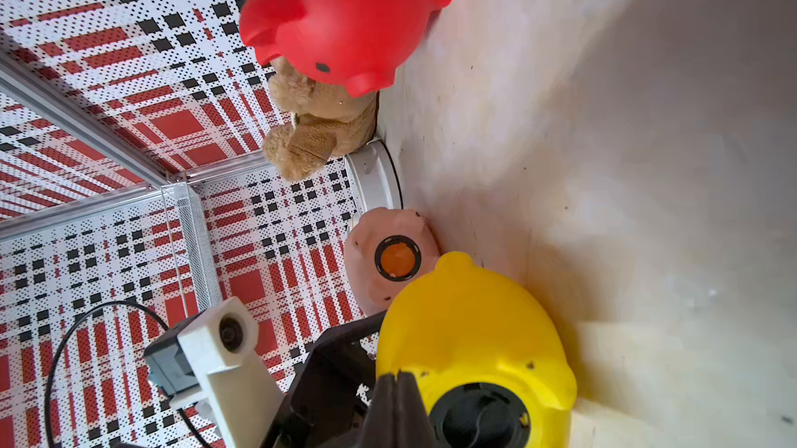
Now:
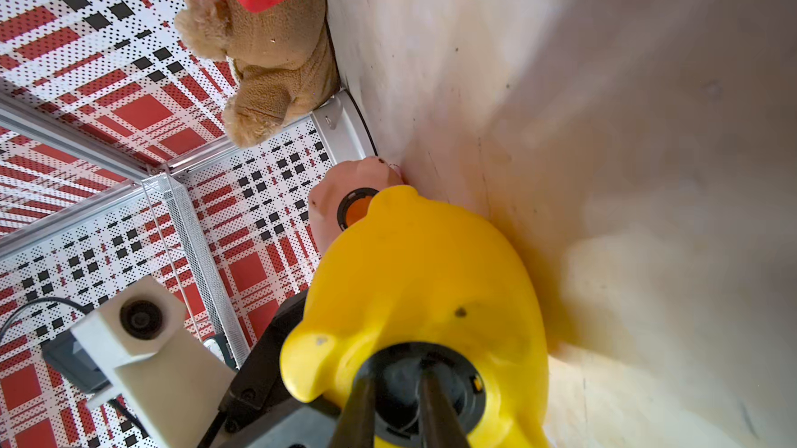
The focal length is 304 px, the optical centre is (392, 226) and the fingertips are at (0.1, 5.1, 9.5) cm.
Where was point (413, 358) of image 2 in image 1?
[478, 394]
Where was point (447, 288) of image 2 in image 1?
[516, 345]
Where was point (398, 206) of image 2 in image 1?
[462, 272]
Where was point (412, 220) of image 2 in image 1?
[480, 287]
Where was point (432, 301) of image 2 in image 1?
[502, 355]
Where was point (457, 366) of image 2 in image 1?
[512, 405]
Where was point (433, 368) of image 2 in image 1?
[494, 404]
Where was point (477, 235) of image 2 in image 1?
[529, 306]
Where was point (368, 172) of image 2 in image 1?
[405, 222]
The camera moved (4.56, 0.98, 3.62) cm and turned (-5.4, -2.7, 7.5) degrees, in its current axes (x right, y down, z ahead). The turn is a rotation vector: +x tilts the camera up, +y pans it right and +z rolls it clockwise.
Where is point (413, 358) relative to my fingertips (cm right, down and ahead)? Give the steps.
In image 1: (478, 394)
Lens distortion: small
Corrected for the turn = (478, 394) rotated by (5.4, 2.7, -7.5) degrees = (508, 348)
Shift in x = 508 - 413 = 95 px
Pixels from centre = 508 - 392 = 116 px
Depth = (focal length × move right - pixels from centre × move ahead) / shift = (304 × 4.56 - 116 × 3.62) / 95 = (1386.24 - 419.92) / 95 = 966.32 / 95 = 10.2 cm
Right of the camera ≈ 0.7 cm
Down from the camera ≈ 4.2 cm
Offset = (right, down, depth) - fingertips = (0.7, 4.2, 10.2) - (0.1, 5.1, 9.5) = (0.6, -0.9, 0.7) cm
Would the fingertips close on that exact spot? maybe
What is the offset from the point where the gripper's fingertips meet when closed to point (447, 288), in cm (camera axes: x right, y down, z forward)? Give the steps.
In image 1: (516, 345)
Lens distortion: small
Corrected for the turn = (516, 345) rotated by (5.4, 2.7, -7.5) degrees = (542, 298)
Shift in x = 542 - 447 = 95 px
Pixels from centre = 542 - 392 = 150 px
Depth = (focal length × move right - pixels from centre × move ahead) / shift = (304 × 4.56 - 150 × 3.62) / 95 = (1386.24 - 543) / 95 = 843.24 / 95 = 8.9 cm
Right of the camera = (x - centre x) × depth / focal length = (447 - 392) × 8.9 / 304 = 1.6 cm
Down from the camera = (y - centre y) × depth / focal length = (288 - 226) × 8.9 / 304 = 1.8 cm
Offset = (right, down, depth) - fingertips = (1.6, 1.8, 8.9) - (0.1, 5.1, 9.5) = (1.5, -3.3, -0.6) cm
Would the fingertips close on that exact spot? no
